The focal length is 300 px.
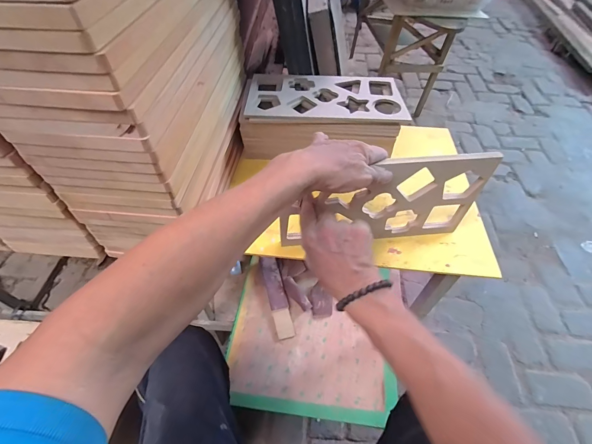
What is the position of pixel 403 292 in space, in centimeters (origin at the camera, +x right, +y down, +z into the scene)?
(38.0, 24.8, 106.6)

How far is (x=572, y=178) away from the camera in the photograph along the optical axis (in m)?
1.468

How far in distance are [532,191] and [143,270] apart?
67.85 inches

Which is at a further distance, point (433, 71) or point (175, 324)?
point (433, 71)

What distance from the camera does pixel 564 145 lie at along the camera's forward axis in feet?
5.435

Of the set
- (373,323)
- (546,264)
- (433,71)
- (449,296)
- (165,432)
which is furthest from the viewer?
(433,71)

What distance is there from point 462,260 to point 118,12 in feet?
1.740

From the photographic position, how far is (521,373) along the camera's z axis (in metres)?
0.921

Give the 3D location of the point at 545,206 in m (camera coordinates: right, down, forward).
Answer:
(1.133, -0.070, 1.374)

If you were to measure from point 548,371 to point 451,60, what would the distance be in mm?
2084

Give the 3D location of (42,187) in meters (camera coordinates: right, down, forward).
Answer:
(-0.295, -0.041, 0.352)

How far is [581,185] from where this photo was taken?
1.436 meters

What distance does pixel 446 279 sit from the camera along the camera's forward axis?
58.0 centimetres

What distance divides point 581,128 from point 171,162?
7.788 feet

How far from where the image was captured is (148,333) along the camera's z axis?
0.701 feet

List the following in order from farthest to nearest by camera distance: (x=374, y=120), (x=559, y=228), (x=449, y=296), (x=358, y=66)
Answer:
(x=358, y=66), (x=559, y=228), (x=449, y=296), (x=374, y=120)

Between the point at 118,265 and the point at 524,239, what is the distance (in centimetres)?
147.5

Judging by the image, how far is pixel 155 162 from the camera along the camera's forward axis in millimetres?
308

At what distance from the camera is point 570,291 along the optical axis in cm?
110.8

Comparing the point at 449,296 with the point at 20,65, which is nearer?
the point at 20,65

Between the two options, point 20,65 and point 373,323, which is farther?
point 373,323

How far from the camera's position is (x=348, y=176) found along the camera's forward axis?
0.334m

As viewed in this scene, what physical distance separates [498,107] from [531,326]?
1390mm
